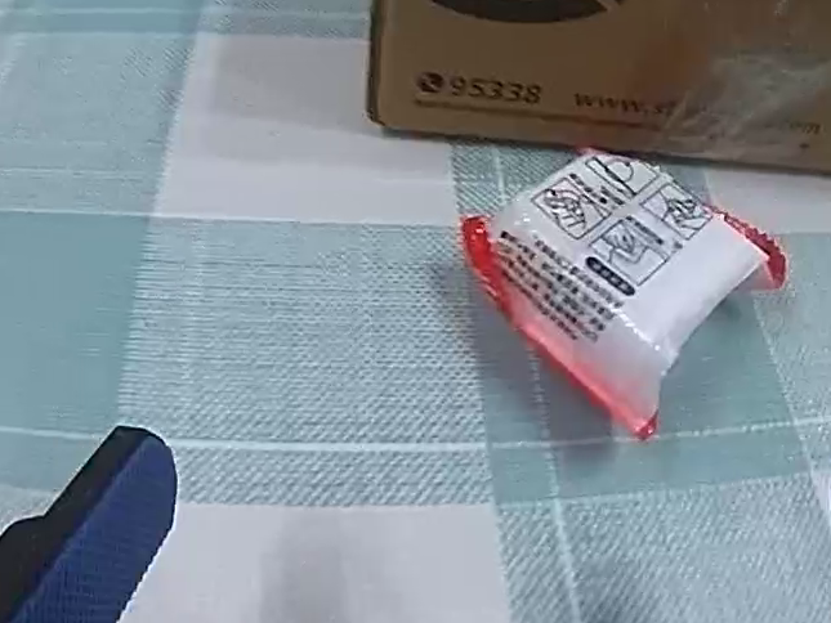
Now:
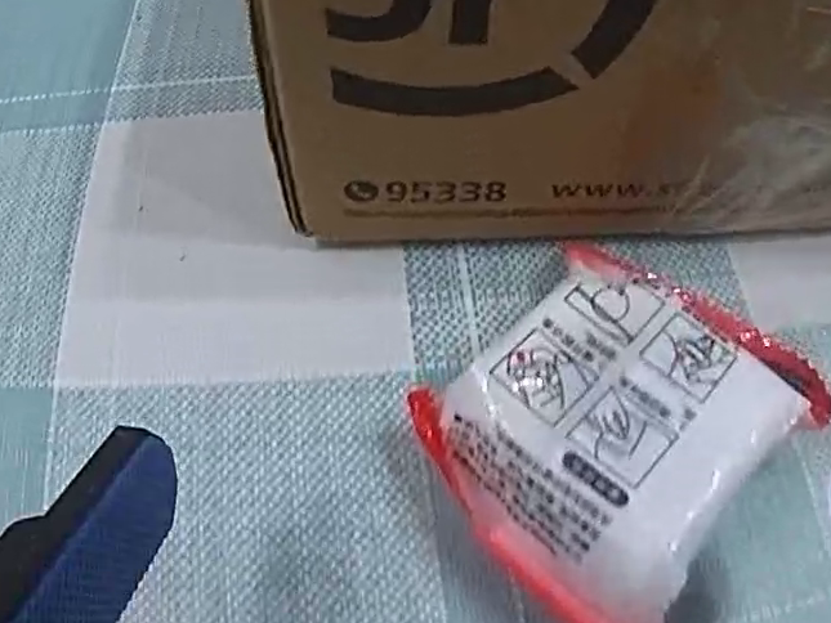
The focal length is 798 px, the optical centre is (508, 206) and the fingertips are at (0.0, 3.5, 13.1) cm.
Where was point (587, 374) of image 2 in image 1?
[603, 211]
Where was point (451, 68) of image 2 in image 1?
out of view
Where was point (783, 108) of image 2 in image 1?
[753, 47]
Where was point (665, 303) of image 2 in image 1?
[659, 175]
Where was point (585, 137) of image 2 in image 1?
[604, 57]
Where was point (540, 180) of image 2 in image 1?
[567, 90]
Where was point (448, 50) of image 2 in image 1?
out of view
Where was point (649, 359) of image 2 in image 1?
[648, 208]
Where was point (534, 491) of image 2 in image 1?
[562, 285]
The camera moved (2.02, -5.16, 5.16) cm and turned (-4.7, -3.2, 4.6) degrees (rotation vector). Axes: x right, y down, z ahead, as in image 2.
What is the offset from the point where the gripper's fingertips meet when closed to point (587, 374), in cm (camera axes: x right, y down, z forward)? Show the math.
Match in image 1: (603, 211)
Lens distortion: small
With the camera's turn undone = (603, 211) rotated by (4.7, 3.2, -4.6) degrees = (646, 136)
Disparity in y = 136 − 374 = -238 px
Pixels from centre = 136 − 206 = -70 px
Depth = (focal length × move down − pixels from centre × move ahead) / disparity = (798 × (-5.16) − (-70) × 5.16) / (-238) = (-4117.68 − (-361.2)) / (-238) = -3756.48 / (-238) = 15.8 cm
Right of the camera = (x − centre x) × depth / focal length = (587 − 508) × 15.8 / 798 = 1.6 cm
Down from the camera = (y − centre y) × depth / focal length = (374 − 206) × 15.8 / 798 = 3.3 cm
Offset = (right, down, depth) − fingertips = (1.6, 3.3, 15.8) − (0.0, 3.5, 13.1) = (1.6, -0.2, 2.7) cm
Between the fingers? no
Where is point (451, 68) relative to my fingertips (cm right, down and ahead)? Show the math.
Match in image 1: out of view, so can't triangulate
Depth by eye ≈ 15.5 cm
Right of the camera = (x − centre x) × depth / focal length = (451 − 508) × 15.5 / 798 = -1.1 cm
Down from the camera = (y − centre y) × depth / focal length = (68 − 206) × 15.5 / 798 = -2.7 cm
Offset = (right, down, depth) − fingertips = (-1.1, -2.7, 15.5) − (0.0, 3.5, 13.1) = (-1.1, -6.2, 2.4) cm
Between the fingers? no
